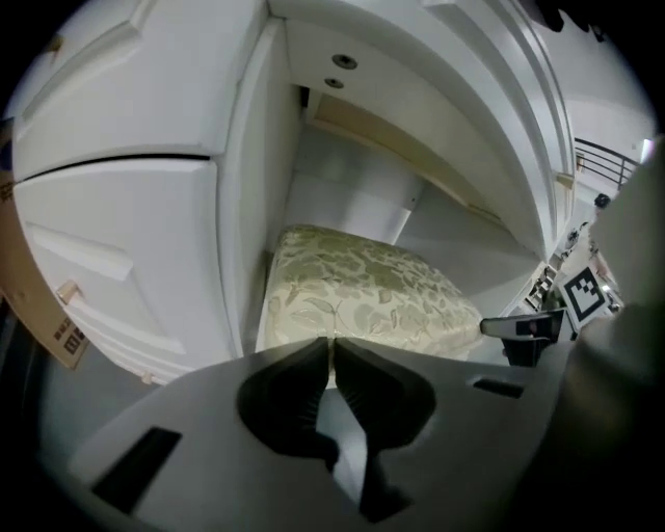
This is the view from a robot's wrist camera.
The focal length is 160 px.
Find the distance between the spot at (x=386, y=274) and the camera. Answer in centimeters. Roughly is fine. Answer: 16cm
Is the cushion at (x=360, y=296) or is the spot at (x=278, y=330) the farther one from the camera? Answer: the cushion at (x=360, y=296)
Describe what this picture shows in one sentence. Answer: A gripper is in front of white wooden furniture, facing a stool or seat with a pale floral cushion tucked into the open space beneath it.
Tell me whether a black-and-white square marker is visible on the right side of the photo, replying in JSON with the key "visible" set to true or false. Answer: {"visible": true}
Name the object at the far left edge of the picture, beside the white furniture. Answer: It is a brown cardboard box.
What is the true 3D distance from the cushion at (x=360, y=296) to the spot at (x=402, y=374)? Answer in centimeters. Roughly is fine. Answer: 8cm
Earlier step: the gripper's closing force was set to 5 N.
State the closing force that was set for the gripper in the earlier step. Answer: The gripper's closing force was set to 5 N.
